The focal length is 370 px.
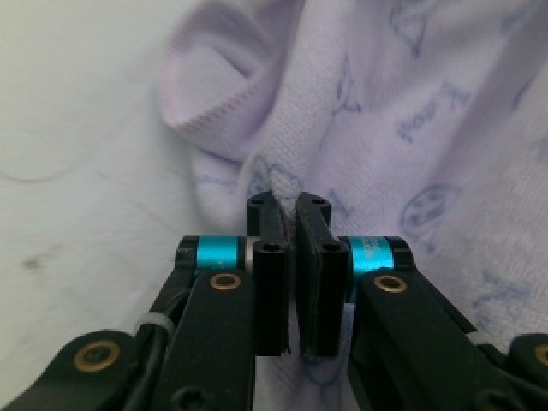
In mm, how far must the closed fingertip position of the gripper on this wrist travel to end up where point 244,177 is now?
23

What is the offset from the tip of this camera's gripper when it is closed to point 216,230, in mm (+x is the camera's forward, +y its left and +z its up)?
(14, 22, -1)

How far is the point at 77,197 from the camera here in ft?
0.468

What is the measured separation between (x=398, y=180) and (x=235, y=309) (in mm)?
91

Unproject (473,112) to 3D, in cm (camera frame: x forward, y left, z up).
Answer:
(13.4, -6.9, 3.2)

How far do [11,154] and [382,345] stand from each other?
160 millimetres

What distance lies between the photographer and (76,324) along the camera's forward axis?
0.124 m

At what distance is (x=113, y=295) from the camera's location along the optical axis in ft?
0.421

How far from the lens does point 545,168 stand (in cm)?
11.1

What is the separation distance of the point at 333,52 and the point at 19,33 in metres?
0.162

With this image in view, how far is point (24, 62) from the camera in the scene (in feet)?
0.551

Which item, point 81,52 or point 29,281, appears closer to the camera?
point 29,281

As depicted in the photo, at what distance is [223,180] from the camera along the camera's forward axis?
0.437 ft

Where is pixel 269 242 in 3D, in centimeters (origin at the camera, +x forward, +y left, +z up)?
(8.4, 0.1, -0.8)

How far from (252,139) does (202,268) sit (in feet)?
0.214

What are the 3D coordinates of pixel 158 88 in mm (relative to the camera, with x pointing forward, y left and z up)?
(167, 53, 54)

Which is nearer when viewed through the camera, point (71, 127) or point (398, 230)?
point (398, 230)

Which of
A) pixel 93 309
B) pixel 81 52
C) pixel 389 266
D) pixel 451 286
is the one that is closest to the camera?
pixel 389 266

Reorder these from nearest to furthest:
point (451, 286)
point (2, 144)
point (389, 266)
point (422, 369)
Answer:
1. point (422, 369)
2. point (389, 266)
3. point (451, 286)
4. point (2, 144)

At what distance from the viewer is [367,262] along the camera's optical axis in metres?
0.085

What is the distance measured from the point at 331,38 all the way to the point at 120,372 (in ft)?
0.340

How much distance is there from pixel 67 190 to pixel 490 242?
0.148 m

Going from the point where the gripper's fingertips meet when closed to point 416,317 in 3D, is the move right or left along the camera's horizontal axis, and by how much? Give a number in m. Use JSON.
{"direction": "right", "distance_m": 0.023}

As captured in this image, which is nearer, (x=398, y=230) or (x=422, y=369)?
(x=422, y=369)

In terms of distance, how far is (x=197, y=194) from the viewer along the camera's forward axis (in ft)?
0.435

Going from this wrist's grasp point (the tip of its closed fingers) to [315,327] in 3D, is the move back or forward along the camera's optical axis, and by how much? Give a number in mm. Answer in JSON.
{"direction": "back", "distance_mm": 30}

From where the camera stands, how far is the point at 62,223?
13.8 centimetres
